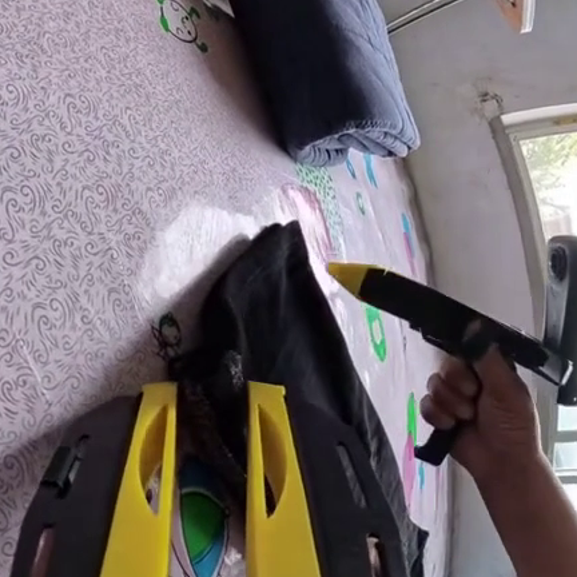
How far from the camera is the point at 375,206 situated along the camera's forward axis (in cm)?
82.0

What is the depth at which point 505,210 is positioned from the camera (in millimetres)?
1601

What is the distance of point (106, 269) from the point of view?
16.6cm

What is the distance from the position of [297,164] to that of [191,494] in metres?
0.362

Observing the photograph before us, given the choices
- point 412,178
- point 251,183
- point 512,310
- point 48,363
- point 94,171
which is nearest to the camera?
point 48,363

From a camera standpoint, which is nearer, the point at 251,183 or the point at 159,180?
the point at 159,180

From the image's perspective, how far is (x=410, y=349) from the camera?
0.876m

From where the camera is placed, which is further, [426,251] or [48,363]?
[426,251]

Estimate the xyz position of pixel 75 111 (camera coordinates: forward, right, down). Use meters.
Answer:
(0.168, -0.101, -0.099)

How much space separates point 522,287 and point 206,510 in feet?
5.267

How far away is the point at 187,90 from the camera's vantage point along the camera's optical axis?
0.896ft

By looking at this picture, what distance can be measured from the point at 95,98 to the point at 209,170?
0.096 meters

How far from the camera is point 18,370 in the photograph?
11.4cm

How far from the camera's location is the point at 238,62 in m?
0.375

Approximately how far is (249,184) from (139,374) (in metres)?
0.196

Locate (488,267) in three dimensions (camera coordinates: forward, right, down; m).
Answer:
(1.454, 0.799, -0.120)

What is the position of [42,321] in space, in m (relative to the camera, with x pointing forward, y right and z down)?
(0.129, -0.097, 0.009)

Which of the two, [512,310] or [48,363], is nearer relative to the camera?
[48,363]

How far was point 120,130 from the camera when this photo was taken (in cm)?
19.5

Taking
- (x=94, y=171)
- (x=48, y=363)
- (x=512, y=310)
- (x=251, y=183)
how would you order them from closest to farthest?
(x=48, y=363) → (x=94, y=171) → (x=251, y=183) → (x=512, y=310)

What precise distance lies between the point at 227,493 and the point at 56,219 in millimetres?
174

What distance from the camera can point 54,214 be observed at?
0.146 metres

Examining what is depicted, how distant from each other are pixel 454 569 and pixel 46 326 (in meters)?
2.583
